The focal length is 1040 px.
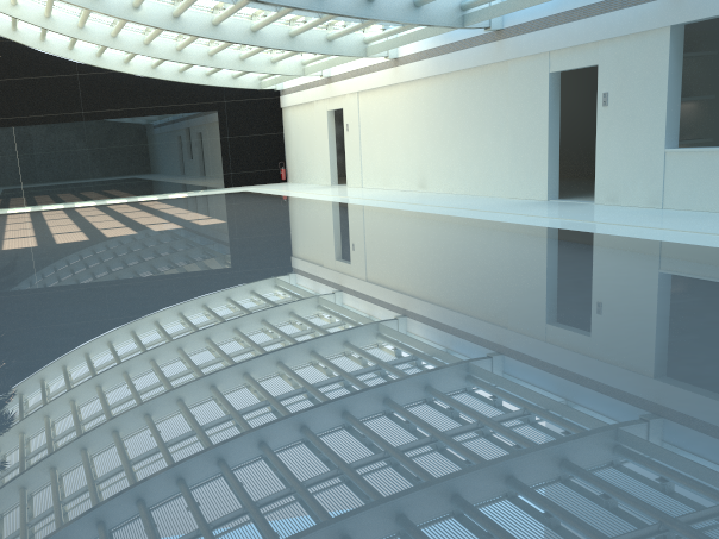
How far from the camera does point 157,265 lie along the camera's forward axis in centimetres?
1492

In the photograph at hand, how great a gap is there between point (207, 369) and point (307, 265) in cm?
612

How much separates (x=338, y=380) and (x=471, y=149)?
17965mm

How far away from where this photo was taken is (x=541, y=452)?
199 inches

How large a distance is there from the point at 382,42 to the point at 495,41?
458 centimetres

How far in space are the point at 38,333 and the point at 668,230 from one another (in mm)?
8514

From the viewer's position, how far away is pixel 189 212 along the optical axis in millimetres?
27245

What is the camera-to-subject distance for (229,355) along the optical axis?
316 inches

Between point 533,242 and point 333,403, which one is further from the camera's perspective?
point 533,242

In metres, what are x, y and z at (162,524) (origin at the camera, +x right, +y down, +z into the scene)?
(-0.84, 1.07, 4.31)

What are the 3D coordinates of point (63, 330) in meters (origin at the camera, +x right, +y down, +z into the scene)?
(-2.79, 0.54, 9.77)

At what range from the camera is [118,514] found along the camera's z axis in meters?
4.47

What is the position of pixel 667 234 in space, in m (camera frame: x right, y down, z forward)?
(3.86, -0.37, 13.99)

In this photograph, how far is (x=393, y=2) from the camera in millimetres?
21797

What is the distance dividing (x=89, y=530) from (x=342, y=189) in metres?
27.7

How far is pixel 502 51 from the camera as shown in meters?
22.5

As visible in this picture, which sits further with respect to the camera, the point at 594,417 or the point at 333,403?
the point at 333,403

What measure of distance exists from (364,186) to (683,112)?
13.8 meters

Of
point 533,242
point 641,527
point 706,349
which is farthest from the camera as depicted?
point 533,242

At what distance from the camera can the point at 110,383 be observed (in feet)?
23.8

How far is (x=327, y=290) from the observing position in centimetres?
1119

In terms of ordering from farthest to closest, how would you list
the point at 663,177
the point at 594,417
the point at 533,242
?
the point at 663,177 → the point at 533,242 → the point at 594,417

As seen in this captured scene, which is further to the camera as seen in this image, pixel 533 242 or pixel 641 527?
pixel 533 242
